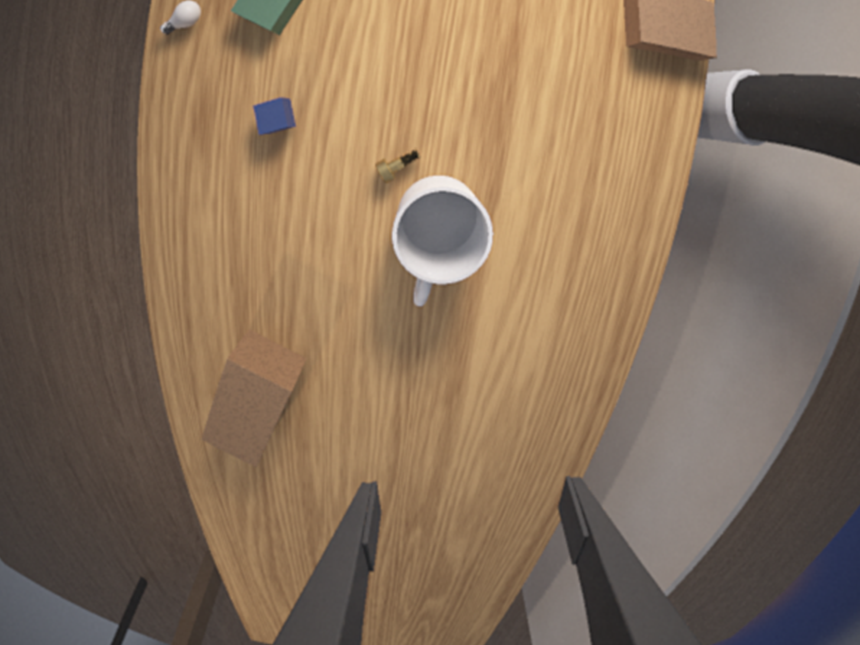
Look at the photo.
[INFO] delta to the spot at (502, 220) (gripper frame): right: 5 cm, up: 2 cm, forward: 33 cm
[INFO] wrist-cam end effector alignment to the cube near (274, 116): left: 16 cm, up: 13 cm
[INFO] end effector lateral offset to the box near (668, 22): right: 21 cm
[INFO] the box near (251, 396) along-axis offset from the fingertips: 25 cm
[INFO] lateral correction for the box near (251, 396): left
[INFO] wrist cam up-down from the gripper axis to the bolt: up: 8 cm
